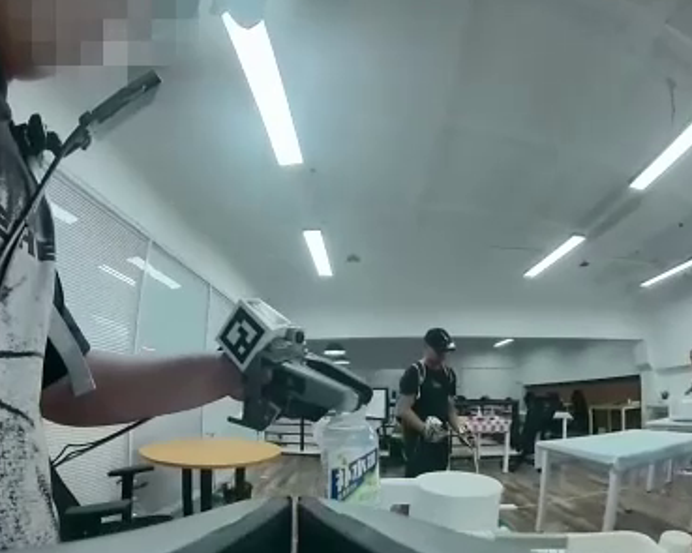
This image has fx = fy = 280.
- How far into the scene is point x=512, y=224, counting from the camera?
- Roughly 4.33m.
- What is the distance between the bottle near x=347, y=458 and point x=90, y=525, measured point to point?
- Roughly 1.08m.
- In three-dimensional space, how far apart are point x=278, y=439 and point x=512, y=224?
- Roughly 5.59m.
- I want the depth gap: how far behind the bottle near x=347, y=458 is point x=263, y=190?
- Roughly 3.44m.
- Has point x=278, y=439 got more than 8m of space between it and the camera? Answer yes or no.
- No.
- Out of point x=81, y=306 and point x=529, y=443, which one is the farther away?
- Point x=529, y=443.
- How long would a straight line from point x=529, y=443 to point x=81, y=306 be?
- Roughly 5.39m.
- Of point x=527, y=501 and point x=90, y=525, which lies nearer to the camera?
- Point x=90, y=525.
